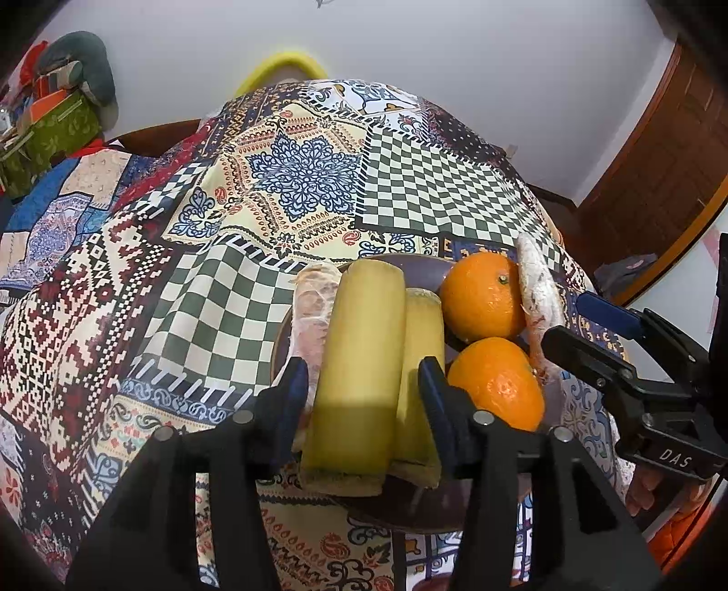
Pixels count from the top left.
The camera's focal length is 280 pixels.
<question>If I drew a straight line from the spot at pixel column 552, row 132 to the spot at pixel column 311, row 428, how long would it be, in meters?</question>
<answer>1.892 meters</answer>
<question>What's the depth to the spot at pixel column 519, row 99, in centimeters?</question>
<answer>103.6 centimeters</answer>
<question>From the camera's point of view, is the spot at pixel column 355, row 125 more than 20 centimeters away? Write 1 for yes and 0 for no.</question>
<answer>1</answer>
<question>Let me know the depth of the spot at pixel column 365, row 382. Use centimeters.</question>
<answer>10.7 centimeters</answer>
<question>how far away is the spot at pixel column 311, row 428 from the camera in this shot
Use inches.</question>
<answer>3.9 inches</answer>
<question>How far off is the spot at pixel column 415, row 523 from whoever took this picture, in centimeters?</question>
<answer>9.8 centimeters</answer>
